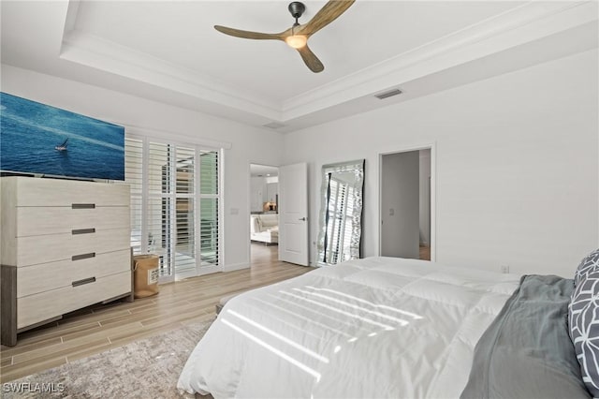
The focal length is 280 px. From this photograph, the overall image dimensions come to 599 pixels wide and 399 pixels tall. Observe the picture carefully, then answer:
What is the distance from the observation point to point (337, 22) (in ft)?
9.06

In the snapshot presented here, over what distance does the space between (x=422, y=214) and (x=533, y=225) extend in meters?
5.53

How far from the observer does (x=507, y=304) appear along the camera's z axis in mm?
1326

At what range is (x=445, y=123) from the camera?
3764 mm

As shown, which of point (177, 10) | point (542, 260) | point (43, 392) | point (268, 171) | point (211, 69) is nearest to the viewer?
point (43, 392)

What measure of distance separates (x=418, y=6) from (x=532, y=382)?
2.92 meters

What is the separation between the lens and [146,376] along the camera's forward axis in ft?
6.26

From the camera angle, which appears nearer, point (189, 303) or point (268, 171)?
point (189, 303)

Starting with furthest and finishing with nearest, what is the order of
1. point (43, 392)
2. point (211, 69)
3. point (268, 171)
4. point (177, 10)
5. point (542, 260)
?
point (268, 171) → point (211, 69) → point (542, 260) → point (177, 10) → point (43, 392)

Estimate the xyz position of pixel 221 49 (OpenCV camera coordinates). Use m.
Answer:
(-0.90, -1.73, 3.20)

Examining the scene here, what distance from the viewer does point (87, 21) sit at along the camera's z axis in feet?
8.87

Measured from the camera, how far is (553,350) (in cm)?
91

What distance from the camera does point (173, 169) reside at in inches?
173

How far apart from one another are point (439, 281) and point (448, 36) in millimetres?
2648

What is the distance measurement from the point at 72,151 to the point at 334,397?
353 cm

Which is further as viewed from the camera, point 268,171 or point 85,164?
point 268,171

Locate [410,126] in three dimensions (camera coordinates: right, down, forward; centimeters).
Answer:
(164, -107, 411)

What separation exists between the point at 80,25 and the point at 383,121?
391cm

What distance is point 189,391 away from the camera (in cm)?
162

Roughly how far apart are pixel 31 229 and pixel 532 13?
4953 mm

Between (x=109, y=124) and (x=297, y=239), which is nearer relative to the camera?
(x=109, y=124)

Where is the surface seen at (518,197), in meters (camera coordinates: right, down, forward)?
(2.51, -0.03, 3.19)

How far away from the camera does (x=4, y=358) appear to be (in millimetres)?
2180
